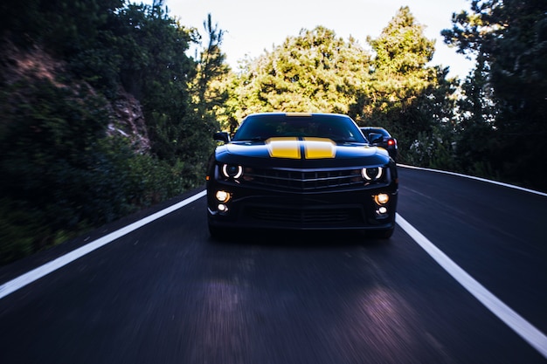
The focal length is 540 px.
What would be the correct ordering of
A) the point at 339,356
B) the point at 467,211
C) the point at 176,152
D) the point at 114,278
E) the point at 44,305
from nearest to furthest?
the point at 339,356
the point at 44,305
the point at 114,278
the point at 467,211
the point at 176,152

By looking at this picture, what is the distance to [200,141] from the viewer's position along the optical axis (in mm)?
15172

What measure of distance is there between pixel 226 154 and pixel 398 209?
3928mm

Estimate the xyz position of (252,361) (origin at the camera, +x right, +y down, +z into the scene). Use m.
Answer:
(-0.11, 0.91, 2.71)

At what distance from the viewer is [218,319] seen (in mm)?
3336

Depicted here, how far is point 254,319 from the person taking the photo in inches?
133

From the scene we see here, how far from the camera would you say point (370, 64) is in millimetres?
48062

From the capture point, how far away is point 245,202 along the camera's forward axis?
545cm

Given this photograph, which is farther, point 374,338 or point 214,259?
point 214,259

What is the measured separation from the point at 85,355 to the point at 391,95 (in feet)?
111

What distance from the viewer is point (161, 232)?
20.8 feet

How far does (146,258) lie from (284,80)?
47334 mm

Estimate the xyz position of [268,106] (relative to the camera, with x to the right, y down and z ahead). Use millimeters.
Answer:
(-459, -7255, 51188)

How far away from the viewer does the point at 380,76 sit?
39969 millimetres

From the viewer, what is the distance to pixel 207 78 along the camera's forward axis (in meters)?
18.1

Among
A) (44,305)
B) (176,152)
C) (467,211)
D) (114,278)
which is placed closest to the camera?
(44,305)

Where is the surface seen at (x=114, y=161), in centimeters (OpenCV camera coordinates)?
(-253, -33, 852)

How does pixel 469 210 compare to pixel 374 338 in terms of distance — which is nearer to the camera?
pixel 374 338

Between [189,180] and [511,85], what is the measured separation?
26.8 ft

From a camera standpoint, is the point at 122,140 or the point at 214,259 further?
the point at 122,140

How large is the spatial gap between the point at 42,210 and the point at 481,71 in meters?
19.6

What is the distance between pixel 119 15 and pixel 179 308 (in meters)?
11.8

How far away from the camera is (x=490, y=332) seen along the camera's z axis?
10.5ft
